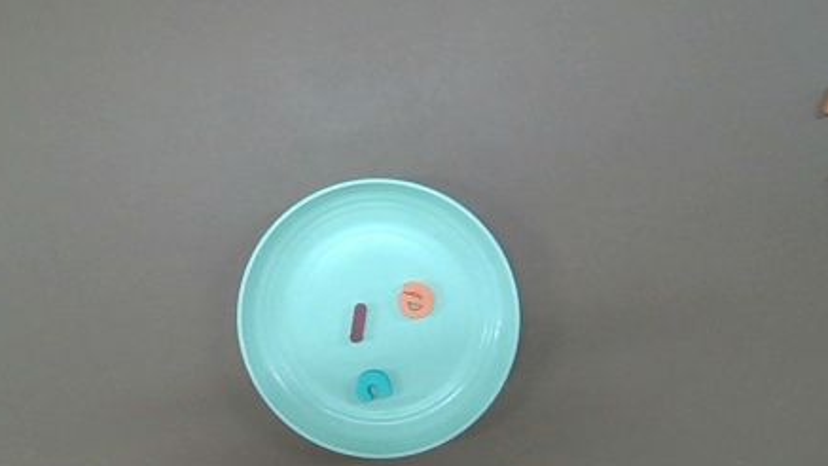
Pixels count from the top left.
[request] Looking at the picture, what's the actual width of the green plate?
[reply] That'd be about 19.7 centimeters.
